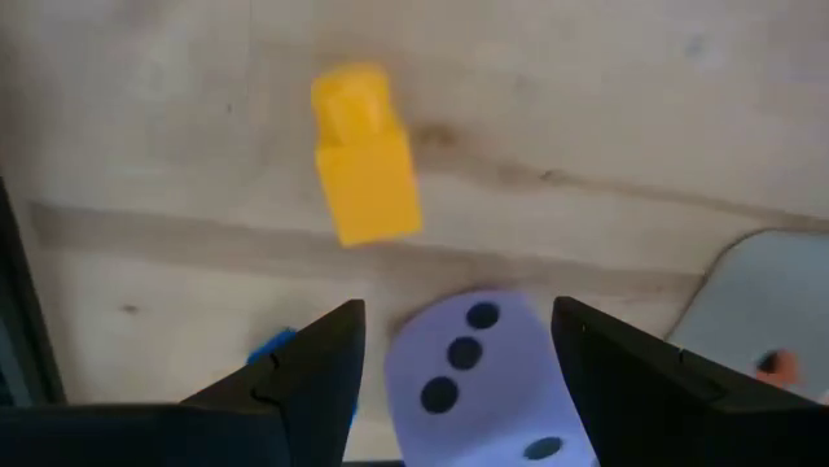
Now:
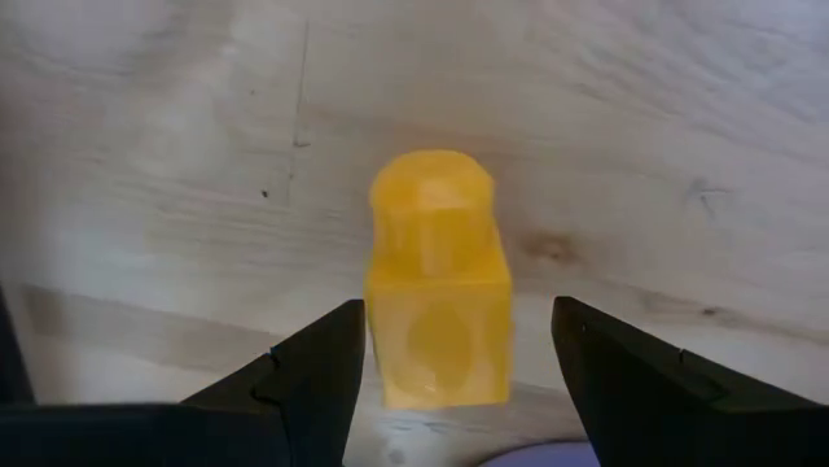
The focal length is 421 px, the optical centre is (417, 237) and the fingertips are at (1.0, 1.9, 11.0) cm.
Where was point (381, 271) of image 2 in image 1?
[325, 145]
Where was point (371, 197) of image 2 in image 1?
[311, 99]
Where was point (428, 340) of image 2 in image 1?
[361, 189]
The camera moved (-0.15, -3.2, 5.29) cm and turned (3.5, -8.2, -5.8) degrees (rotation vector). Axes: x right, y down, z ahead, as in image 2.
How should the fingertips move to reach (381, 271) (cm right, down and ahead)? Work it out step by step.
Same point in image 1: (325, 145)
Lens distortion: small
With the camera's turn undone = (325, 145) rotated by (-3.5, 8.2, 5.8) degrees = (395, 168)
Disparity in y = 168 - 271 = -103 px
Pixels from centre = 168 - 237 = -69 px
Depth = (focal length · move down - pixels from centre · move ahead) / disparity = (421 · (-3.2) - (-69) · 5.29) / (-103) = (-1347.2 - (-365.01)) / (-103) = -982.19 / (-103) = 9.5 cm
Right of the camera = (x - centre x) · depth / focal length = (381 - 417) · 9.5 / 421 = -0.8 cm
Down from the camera = (y - centre y) · depth / focal length = (271 - 237) · 9.5 / 421 = 0.8 cm
Offset = (right, down, depth) - fingertips = (-0.8, 0.8, 9.5) - (1.0, 1.9, 11.0) = (-1.8, -1.1, -1.5) cm
Between the fingers? maybe
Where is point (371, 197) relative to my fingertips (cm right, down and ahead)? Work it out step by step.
Same point in image 1: (311, 99)
Lens distortion: small
With the camera's turn undone = (311, 99) rotated by (-3.5, 8.2, 5.8) degrees = (387, 123)
Disparity in y = 123 - 197 = -74 px
Pixels from centre = 123 - 237 = -114 px
Depth = (focal length · move down - pixels from centre · move ahead) / disparity = (421 · (-3.2) - (-114) · 5.29) / (-74) = (-1347.2 - (-603.06)) / (-74) = -744.14 / (-74) = 10.1 cm
Right of the camera = (x - centre x) · depth / focal length = (371 - 417) · 10.1 / 421 = -1.1 cm
Down from the camera = (y - centre y) · depth / focal length = (197 - 237) · 10.1 / 421 = -1.0 cm
Offset = (right, down, depth) - fingertips = (-1.1, -1.0, 10.1) - (1.0, 1.9, 11.0) = (-2.1, -2.9, -0.9) cm
Between the fingers? no
